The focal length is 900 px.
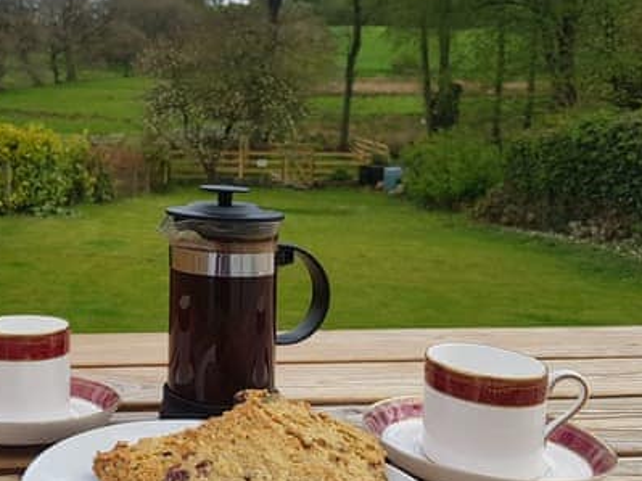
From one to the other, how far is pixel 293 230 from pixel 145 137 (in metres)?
5.13

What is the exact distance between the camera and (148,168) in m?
12.5

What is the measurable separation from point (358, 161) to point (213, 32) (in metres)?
3.23

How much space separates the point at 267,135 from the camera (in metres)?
15.2

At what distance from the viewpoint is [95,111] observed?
53.8 ft

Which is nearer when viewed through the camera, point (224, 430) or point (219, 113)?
point (224, 430)

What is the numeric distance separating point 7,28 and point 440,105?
7.86 m

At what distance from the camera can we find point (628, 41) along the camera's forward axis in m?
11.1

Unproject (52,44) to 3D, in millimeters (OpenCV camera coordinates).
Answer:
(-4982, -3637, 16726)

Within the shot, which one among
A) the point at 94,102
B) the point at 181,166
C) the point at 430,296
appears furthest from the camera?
the point at 94,102

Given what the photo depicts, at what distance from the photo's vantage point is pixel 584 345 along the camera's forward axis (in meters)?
1.36

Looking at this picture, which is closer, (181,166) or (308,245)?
(308,245)

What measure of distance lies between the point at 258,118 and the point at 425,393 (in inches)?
564

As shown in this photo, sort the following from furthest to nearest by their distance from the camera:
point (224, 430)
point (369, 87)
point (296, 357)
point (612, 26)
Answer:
point (369, 87)
point (612, 26)
point (296, 357)
point (224, 430)

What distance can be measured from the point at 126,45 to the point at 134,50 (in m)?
0.25

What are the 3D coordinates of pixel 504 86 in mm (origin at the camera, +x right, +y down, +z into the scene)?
(2666, -2244, 13085)

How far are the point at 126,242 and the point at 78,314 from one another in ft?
9.33

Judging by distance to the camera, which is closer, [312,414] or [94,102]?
[312,414]

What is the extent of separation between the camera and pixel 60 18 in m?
16.7

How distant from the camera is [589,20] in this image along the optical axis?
1167 cm

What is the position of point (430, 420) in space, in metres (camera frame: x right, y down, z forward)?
(0.10, 0.16, 0.80)

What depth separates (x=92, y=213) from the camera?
9.81 m

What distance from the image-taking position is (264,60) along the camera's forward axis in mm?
15031
